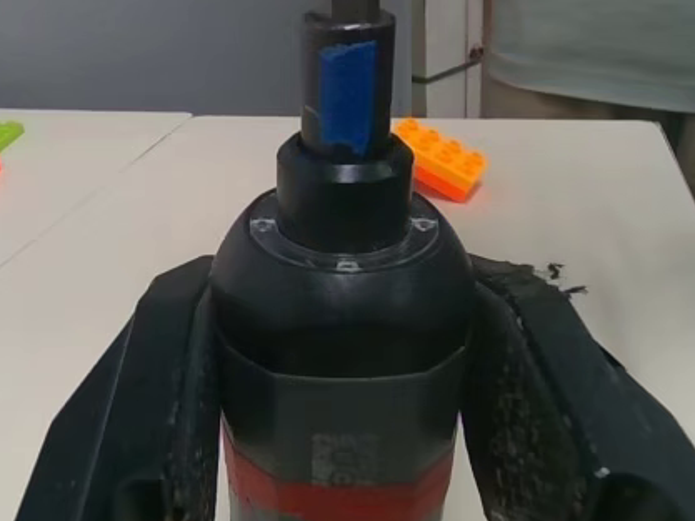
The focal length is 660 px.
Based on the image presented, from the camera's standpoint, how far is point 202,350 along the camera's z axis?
0.240ft

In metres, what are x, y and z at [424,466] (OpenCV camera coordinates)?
(0.009, 0.025, 0.084)

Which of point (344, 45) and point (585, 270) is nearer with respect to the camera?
point (344, 45)

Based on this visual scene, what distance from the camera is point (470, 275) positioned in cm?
8.3

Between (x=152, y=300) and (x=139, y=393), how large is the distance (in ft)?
0.056

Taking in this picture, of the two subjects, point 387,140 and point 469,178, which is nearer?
point 387,140

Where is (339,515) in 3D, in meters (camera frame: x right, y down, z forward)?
(-0.001, 0.031, 0.084)

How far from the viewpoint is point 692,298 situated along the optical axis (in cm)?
35.6

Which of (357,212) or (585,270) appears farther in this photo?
(585,270)

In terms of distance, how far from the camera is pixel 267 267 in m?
0.075

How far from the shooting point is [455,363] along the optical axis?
0.080 metres

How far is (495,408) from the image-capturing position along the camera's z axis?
0.261 feet

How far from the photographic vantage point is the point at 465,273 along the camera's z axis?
0.081 metres

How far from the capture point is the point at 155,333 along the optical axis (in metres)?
0.072

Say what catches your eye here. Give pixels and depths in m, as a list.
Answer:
- electric screwdriver [340, 363]: 0.073 m

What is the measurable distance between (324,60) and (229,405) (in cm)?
4.3

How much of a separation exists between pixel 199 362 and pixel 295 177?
0.023 meters

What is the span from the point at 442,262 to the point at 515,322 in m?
0.010
